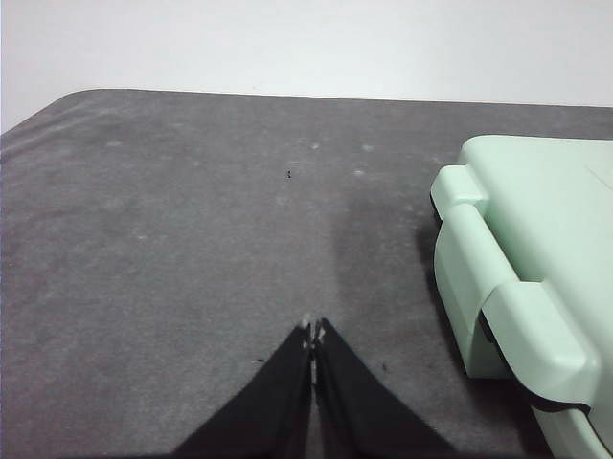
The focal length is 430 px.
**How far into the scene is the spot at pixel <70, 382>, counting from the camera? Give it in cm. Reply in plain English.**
Relative to the camera, the spot at pixel <70, 382> sits at a depth of 23.9cm.

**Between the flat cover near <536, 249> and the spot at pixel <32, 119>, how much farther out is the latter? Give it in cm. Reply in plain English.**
The distance from the camera to the spot at pixel <32, 119> minus the distance to the flat cover near <536, 249> comes out to 34.7cm.

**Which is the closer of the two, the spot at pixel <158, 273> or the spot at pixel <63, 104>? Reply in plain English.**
Comparing the spot at pixel <158, 273> and the spot at pixel <63, 104>, the smaller distance from the camera belongs to the spot at pixel <158, 273>.

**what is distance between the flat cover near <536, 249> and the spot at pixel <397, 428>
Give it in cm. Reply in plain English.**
In the real scene, the flat cover near <536, 249> and the spot at pixel <397, 428> are separated by 17.6cm, point to point.

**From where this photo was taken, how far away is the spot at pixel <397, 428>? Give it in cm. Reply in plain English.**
The photo places the spot at pixel <397, 428> at a depth of 7.1cm.

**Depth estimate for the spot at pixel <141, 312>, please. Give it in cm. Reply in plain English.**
Relative to the camera, the spot at pixel <141, 312> sits at a depth of 28.4cm.

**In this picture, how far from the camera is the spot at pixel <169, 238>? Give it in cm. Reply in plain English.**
The distance from the camera to the spot at pixel <169, 238> comes out to 35.3cm.

